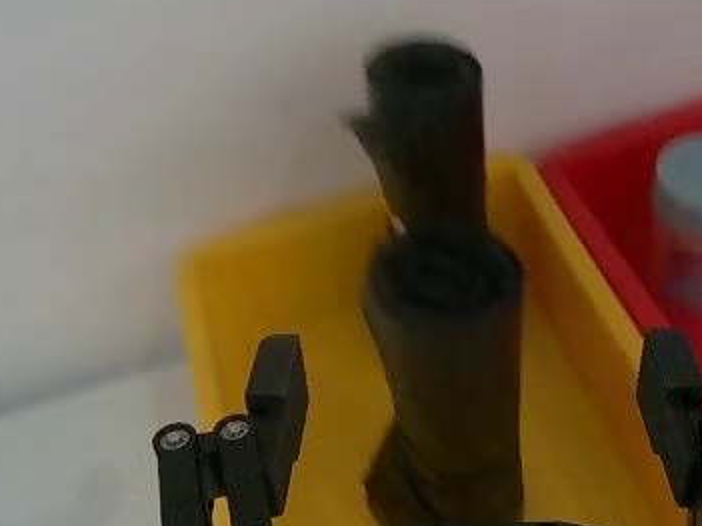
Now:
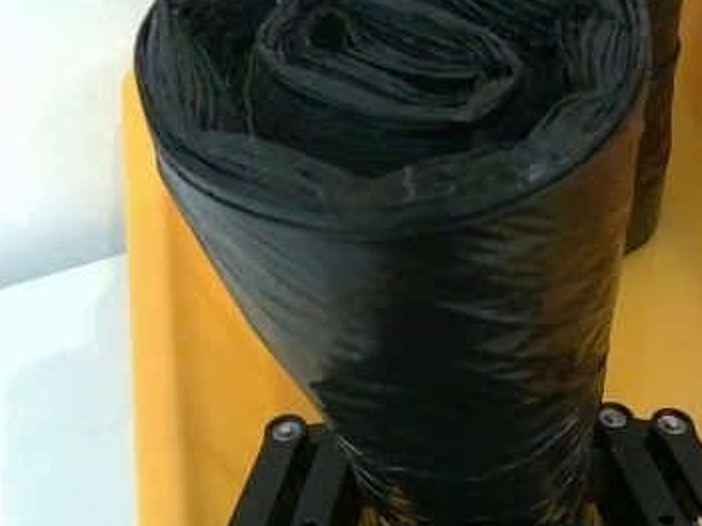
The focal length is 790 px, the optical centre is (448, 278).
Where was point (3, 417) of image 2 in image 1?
[76, 483]
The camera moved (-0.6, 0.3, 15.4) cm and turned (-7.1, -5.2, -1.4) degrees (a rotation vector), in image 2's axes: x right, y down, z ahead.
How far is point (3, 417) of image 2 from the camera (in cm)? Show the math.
In image 1: (76, 483)
Lens distortion: small
With the camera's turn undone = (76, 483) rotated by (7.1, 5.2, 1.4) degrees = (164, 368)
Parallax in x = 164 − 3 = 161 px
Pixels from centre = 164 − 448 = -284 px
Depth = (focal length × move right − pixels from centre × move ahead) / parallax = (790 × (-0.6) − (-284) × 15.4) / 161 = (-474 − (-4373.6)) / 161 = 3899.6 / 161 = 24.2 cm
